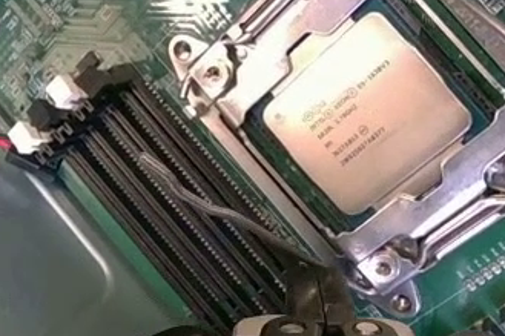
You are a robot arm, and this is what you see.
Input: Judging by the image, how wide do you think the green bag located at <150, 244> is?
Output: The camera can't see the green bag from here.
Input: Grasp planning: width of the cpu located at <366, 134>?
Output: The cpu located at <366, 134>: about 1.7 inches.
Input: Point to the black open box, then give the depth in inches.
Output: This image doesn't seem to have a black open box in it.
